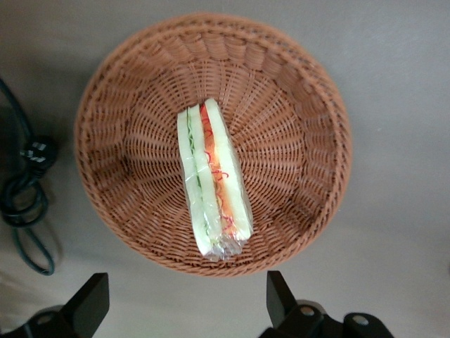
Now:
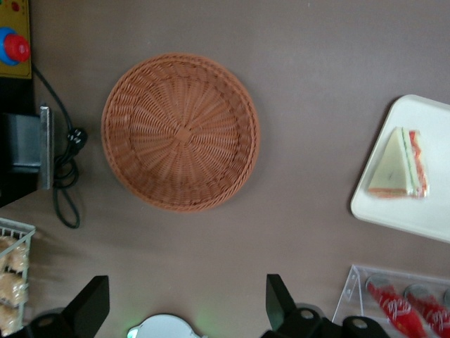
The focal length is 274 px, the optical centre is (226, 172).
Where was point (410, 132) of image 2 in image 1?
out of view
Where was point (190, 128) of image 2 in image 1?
hidden
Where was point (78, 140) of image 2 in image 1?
[41, 159]
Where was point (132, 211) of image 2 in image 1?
[130, 257]
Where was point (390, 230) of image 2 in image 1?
out of view
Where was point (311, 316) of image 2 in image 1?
on the gripper
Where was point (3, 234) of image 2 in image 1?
out of view
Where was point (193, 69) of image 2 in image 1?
[239, 47]
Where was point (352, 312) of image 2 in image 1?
out of view
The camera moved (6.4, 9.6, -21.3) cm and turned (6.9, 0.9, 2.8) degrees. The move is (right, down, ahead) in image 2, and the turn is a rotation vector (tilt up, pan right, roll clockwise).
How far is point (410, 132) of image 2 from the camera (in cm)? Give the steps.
In image 1: out of view, so can't triangulate
Estimated depth ≈ 53.5 cm
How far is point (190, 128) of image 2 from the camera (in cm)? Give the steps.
In image 1: hidden, so can't triangulate
Estimated depth ≈ 53.4 cm
